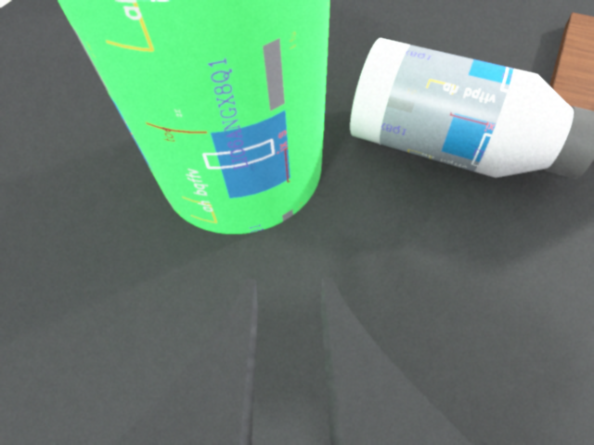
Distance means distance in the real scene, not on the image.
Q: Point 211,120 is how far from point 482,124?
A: 0.116 meters
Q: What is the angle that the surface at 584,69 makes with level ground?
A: 0°
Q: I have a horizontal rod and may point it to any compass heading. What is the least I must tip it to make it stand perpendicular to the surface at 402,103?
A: 37°
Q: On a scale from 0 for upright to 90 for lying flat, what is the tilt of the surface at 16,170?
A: 90°
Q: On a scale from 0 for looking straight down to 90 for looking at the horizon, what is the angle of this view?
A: 32°
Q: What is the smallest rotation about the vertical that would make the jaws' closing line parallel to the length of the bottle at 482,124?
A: 25°
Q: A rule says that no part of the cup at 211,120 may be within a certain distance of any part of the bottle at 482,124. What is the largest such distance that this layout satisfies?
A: 0.014 meters
